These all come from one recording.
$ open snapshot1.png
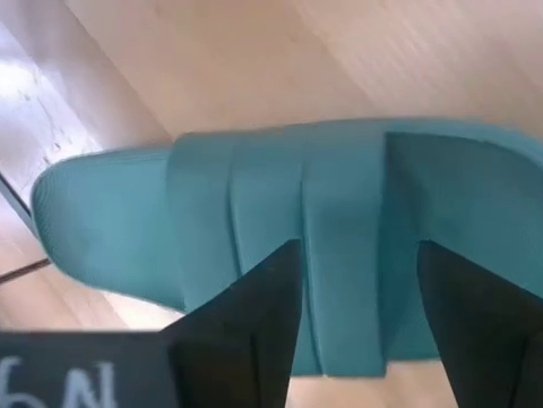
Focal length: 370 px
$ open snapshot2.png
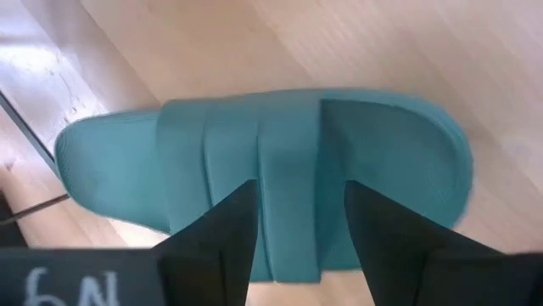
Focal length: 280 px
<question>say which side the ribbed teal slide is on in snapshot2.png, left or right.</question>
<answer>Left</answer>
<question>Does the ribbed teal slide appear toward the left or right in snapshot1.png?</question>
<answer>Left</answer>
